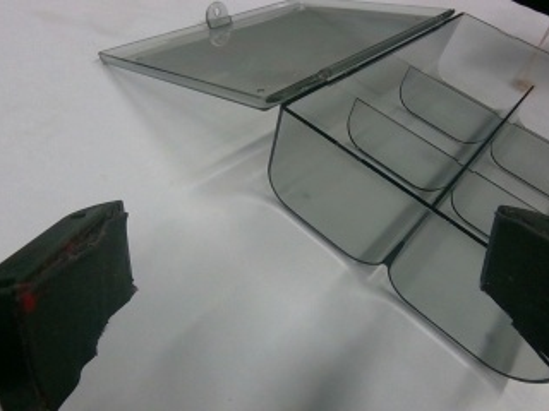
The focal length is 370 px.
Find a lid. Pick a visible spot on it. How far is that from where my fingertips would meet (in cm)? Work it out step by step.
Where the fingertips would meet: at (304, 227), depth ≈ 11.2 cm
Lid: at (256, 55), depth ≈ 23.9 cm
Ahead = object depth - fingertip depth = 23.9 - 11.2 = 12.7 cm
Right of the fingertips ≈ -1.9 cm
Down from the fingertips ≈ -10.3 cm
Straight-line distance = √(ahead² + right² + down²) = √(12.7² + (-1.9)² + (-10.3)²) = 16.5 cm
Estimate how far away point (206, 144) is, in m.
0.176
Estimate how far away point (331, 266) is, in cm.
14.4
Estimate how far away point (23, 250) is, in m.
0.066
